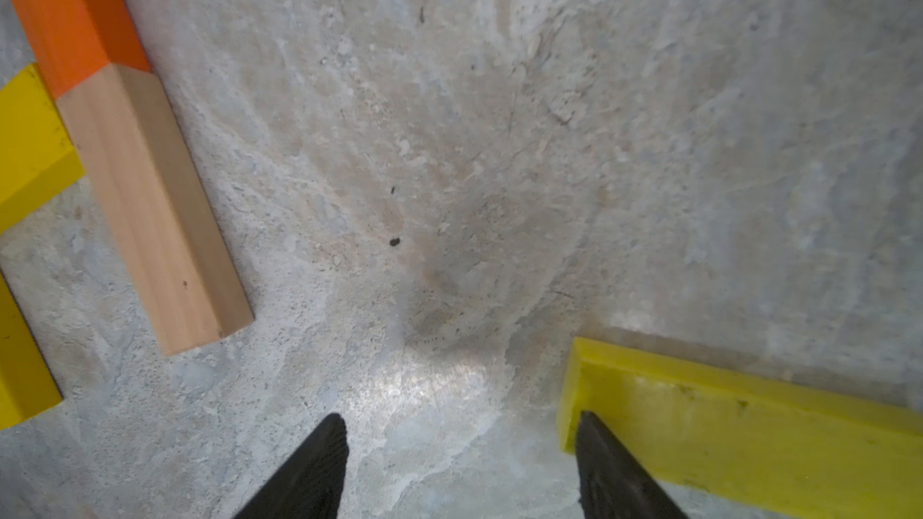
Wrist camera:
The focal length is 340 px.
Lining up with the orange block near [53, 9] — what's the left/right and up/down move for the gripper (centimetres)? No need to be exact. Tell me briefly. 13 cm to the left and 10 cm up, roughly.
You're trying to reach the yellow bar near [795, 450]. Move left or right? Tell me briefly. Right, as far as I can tell.
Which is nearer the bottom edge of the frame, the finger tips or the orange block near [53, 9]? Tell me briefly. The finger tips are nearer the bottom of the frame than the orange block near [53, 9].
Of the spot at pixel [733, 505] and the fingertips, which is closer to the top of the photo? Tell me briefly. The fingertips are nearer the top of the photo than the spot at pixel [733, 505].
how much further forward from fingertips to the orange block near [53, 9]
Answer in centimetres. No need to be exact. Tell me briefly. Close to 6 cm.
